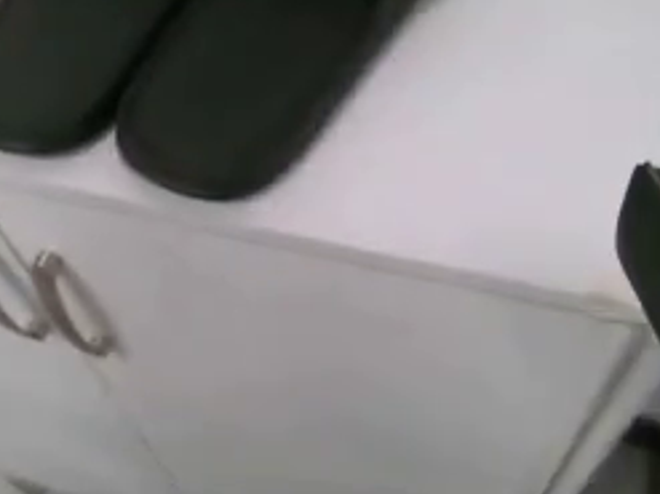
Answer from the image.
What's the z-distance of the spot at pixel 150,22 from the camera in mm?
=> I'd say 356 mm.
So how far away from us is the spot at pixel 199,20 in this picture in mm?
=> About 346 mm from the camera.
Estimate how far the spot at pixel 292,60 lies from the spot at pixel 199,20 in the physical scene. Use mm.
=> Best guess: 45 mm.
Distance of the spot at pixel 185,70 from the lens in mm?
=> Roughly 337 mm from the viewpoint.
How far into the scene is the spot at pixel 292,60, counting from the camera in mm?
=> Close to 334 mm.
